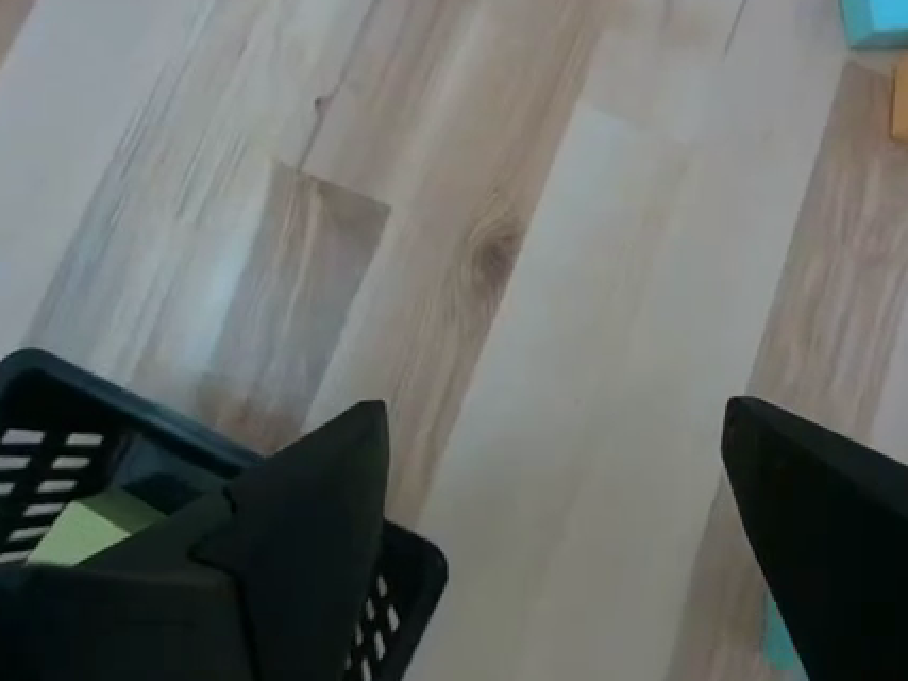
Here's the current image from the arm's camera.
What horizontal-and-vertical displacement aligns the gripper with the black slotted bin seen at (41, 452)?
0.125 m left, then 0.037 m down

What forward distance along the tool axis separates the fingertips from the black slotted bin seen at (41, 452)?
approx. 0.053 m

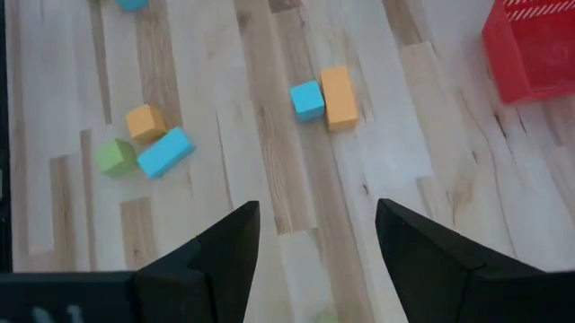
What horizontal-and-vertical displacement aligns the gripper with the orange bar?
0.038 m right, then 0.016 m up

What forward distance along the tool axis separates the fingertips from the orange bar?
approx. 0.208 m

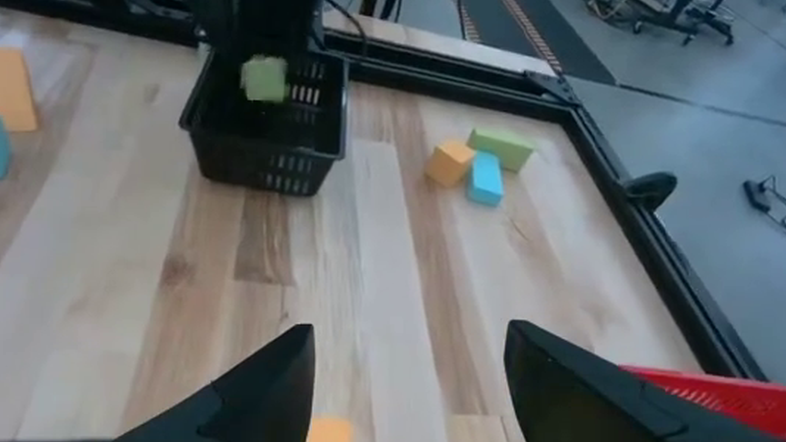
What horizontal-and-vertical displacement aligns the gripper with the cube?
0.097 m left, then 0.061 m up

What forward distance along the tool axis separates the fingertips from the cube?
approx. 0.325 m

